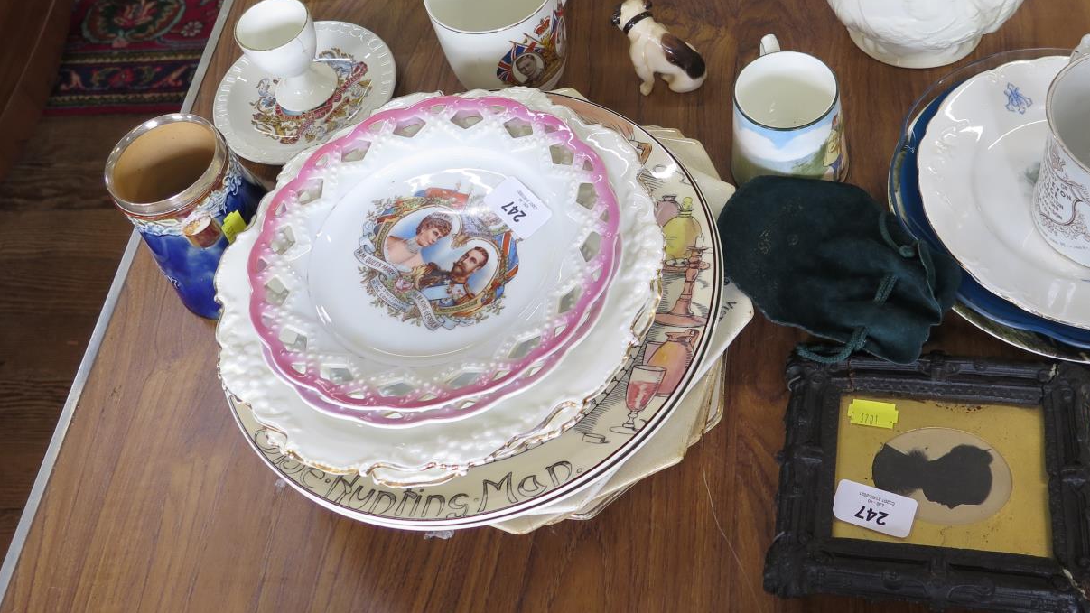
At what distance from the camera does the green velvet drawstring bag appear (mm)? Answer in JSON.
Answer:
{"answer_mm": 726}
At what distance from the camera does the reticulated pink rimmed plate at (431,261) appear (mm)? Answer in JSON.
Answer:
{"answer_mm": 712}
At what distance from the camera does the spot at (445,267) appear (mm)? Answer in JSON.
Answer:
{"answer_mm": 708}
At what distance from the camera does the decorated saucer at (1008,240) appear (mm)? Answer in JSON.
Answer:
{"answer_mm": 729}
